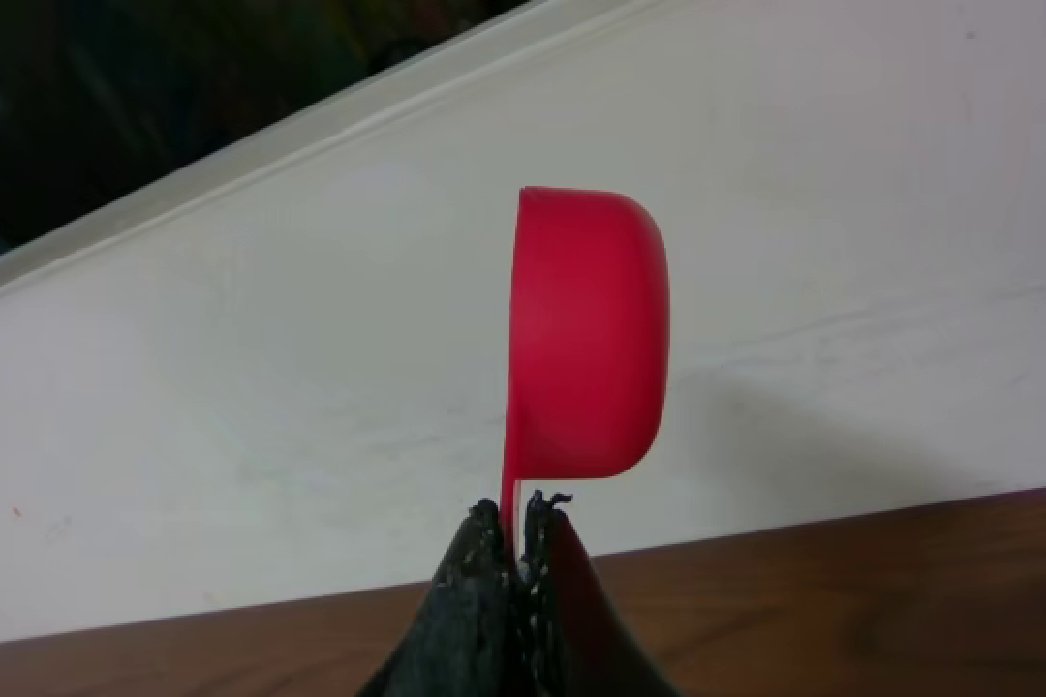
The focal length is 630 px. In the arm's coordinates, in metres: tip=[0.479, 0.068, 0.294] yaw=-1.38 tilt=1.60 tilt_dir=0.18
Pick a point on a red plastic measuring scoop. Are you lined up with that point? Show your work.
Red plastic measuring scoop: pixel (589, 303)
Spot straight below the gripper: below the picture
Gap right in the picture ≈ 0.026 m
Gap up in the picture ≈ 0.014 m
Picture right, in the arm's axes = (cos(yaw), sin(yaw)) = (cos(-1.38), sin(-1.38)) = (0.190, -0.982)
Picture up, in the arm's axes = (-sin(yaw), cos(yaw)) = (0.982, 0.190)
Move = gap right · picture right + gap up · picture up = 0.026 · (0.190, -0.982) + 0.014 · (0.982, 0.190) = (0.019, -0.023) m
Target = tip + move = (0.479, 0.068) + (0.019, -0.023) = (0.498, 0.045) m
Distance to move = √(0.019² + (-0.023)²) = 0.030 m
Lined up (within 0.02 m)? 0.030 ≥ 0.02, so no
